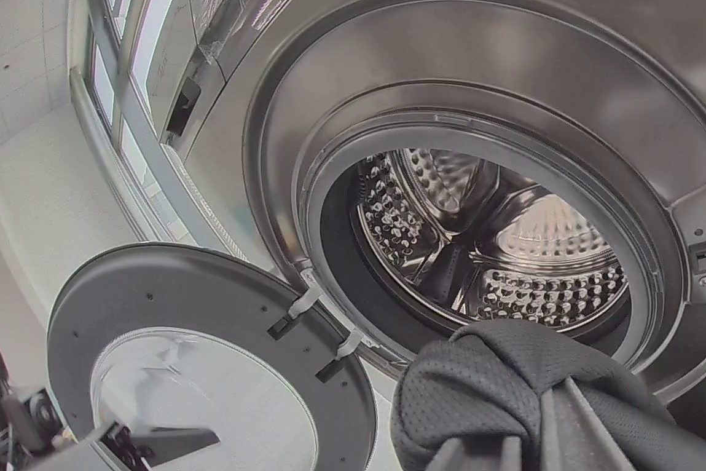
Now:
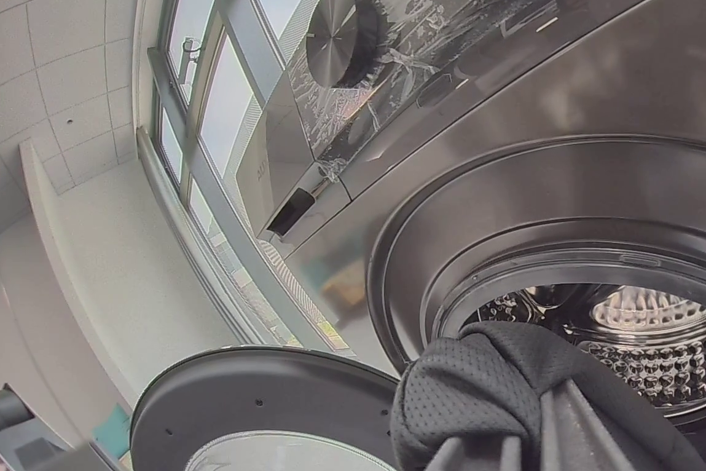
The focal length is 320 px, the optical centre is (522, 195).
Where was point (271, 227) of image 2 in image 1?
[170, 127]
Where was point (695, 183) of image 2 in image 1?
[503, 38]
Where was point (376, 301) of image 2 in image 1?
[253, 186]
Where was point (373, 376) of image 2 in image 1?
[258, 273]
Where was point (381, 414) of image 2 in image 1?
[263, 311]
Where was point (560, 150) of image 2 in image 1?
[381, 10]
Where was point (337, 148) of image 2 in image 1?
[214, 31]
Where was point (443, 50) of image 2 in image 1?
out of view
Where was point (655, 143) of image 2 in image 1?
out of view
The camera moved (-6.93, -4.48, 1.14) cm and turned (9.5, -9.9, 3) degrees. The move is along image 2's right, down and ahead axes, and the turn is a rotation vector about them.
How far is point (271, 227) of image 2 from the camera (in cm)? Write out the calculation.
Same point in image 1: (170, 127)
Lens distortion: too large to triangulate
Depth ≈ 28.6 cm
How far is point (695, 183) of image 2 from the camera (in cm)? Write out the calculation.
Same point in image 1: (503, 38)
Lens distortion: too large to triangulate
Depth ≈ 14.1 cm
